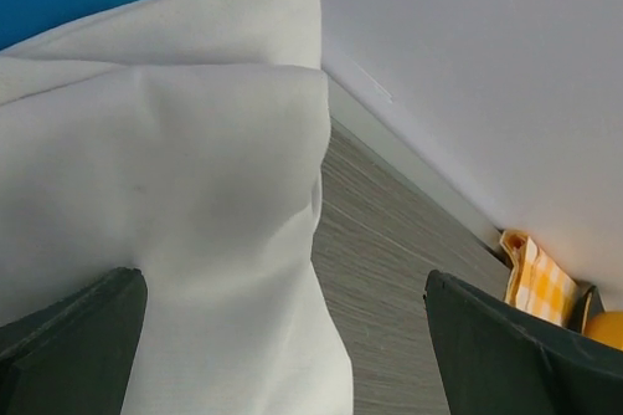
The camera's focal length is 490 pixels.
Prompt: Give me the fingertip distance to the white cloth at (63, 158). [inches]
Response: It's 2.8 in.

